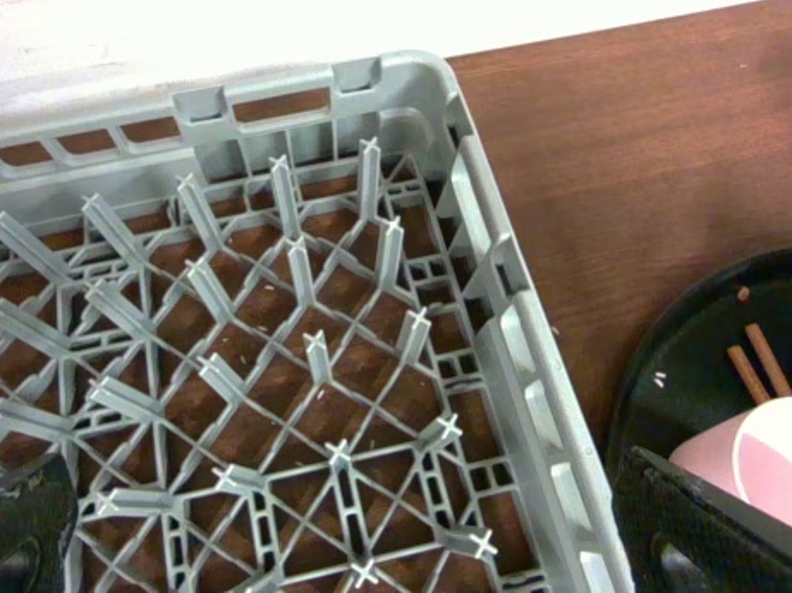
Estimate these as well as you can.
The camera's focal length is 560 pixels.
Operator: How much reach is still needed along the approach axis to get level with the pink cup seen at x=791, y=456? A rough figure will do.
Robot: approximately 5 in
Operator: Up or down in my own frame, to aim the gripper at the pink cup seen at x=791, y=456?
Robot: down
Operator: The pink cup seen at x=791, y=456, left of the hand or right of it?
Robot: right
